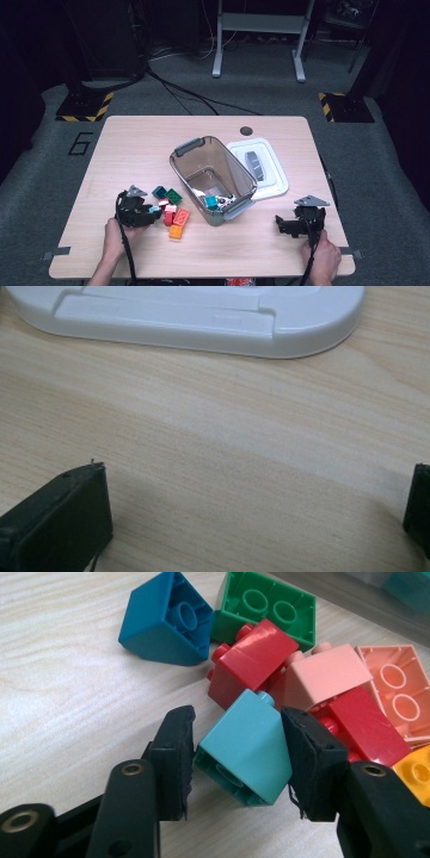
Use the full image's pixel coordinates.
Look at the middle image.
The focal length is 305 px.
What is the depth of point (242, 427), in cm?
11.5
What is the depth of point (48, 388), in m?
0.124
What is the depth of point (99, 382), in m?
0.125
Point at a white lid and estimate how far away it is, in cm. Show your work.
Pixel: (214, 313)
Edges: (28, 322), (358, 322)
Size in the image = 358 - 28 = 330 px
Physical size ≈ 14.6 cm
Distance = focal length × physical size / size in the image = 305 × 14.6 / 330 = 13.5 cm
